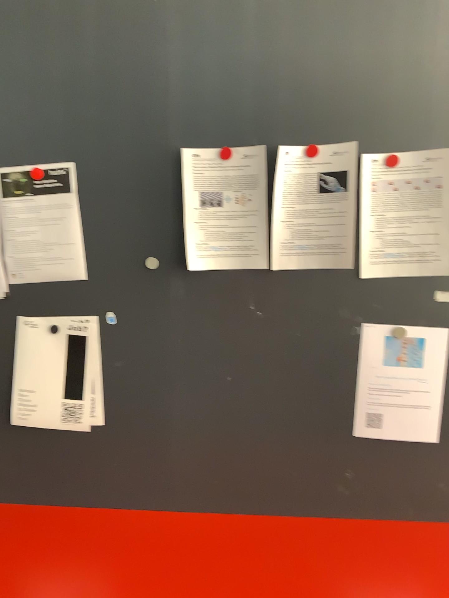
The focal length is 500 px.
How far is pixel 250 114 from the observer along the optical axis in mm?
1212

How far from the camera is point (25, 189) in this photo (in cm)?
128

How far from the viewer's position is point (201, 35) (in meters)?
1.20

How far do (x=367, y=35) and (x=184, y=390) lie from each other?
0.98 meters

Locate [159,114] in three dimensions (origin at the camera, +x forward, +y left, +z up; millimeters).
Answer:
(1226, 158, 437)

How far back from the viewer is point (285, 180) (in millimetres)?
1211

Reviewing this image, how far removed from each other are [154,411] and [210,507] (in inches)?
11.9

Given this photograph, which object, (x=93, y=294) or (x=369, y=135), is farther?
(x=93, y=294)

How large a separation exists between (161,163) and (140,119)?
12 cm

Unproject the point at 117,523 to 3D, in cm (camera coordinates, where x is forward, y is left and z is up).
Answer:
(128, 27, -59)

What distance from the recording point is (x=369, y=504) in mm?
1322

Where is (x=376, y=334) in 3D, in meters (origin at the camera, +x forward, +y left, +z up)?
(1.26, -0.39, -0.11)

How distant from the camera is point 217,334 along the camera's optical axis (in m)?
1.29

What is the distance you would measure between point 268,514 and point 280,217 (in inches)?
30.9

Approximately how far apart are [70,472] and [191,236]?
0.73m

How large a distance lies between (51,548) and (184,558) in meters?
0.32

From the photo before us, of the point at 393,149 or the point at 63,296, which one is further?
the point at 63,296

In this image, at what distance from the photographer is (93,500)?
1.37 meters

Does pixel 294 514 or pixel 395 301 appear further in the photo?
pixel 294 514

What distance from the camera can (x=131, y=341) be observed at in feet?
4.29

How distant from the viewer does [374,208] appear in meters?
1.22
